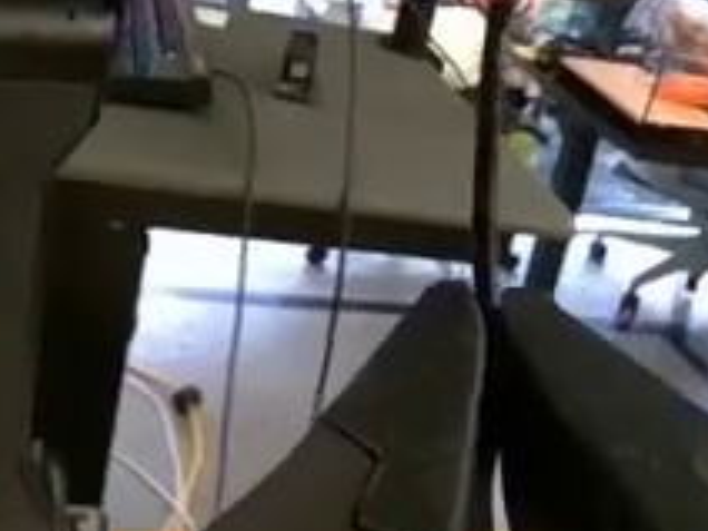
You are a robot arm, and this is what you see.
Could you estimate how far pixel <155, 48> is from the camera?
approximately 96 cm

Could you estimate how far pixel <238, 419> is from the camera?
approximately 234 cm

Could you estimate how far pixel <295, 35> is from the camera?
approximately 115 cm

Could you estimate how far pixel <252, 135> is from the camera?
approximately 92 cm

